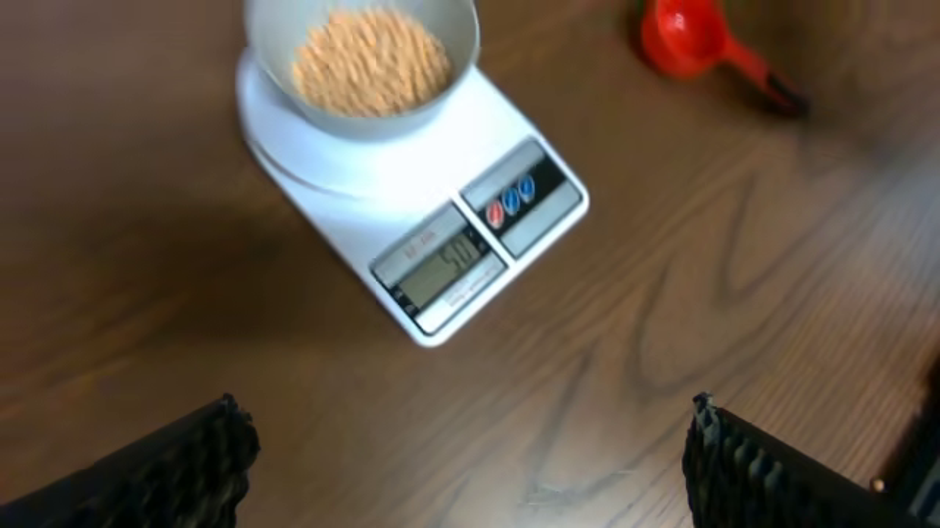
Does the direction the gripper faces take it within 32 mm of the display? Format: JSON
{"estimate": false}

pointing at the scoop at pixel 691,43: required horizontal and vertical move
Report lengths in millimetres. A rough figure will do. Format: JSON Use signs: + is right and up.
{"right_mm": 166, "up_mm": 65}

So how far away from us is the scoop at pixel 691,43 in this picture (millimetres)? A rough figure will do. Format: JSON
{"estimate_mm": 364}

